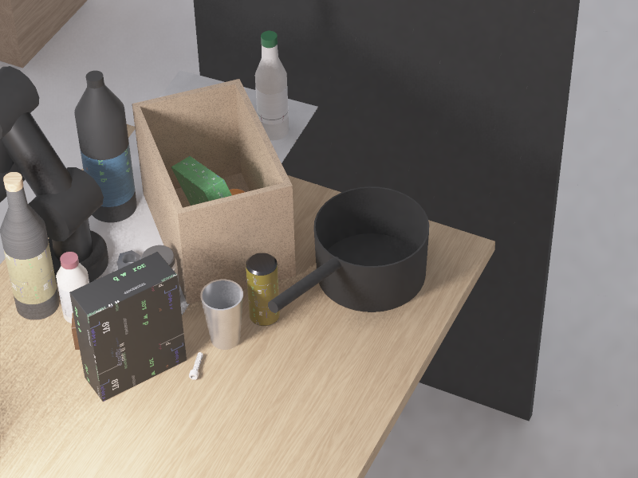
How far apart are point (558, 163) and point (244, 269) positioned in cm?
73.0

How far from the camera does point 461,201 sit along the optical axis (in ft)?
11.362

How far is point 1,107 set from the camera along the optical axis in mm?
2759

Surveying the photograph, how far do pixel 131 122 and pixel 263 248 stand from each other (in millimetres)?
1797

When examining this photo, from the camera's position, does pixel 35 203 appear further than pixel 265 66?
No

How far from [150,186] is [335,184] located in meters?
0.686

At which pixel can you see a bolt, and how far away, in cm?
(196,367), 280.4 cm

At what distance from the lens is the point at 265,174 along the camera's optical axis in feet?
9.666

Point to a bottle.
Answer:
(272,89)

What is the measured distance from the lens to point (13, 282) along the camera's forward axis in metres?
2.851

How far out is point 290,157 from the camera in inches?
142.05

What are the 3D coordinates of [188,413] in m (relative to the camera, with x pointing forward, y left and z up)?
(2.749, 0.215, -0.288)

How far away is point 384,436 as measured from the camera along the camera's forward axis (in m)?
2.723

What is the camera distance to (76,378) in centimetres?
280.8

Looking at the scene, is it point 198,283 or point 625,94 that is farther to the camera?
point 625,94

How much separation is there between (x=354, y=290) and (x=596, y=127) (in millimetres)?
1867

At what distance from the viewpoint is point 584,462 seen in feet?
12.304

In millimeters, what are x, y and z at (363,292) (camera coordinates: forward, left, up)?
(2868, -76, -92)
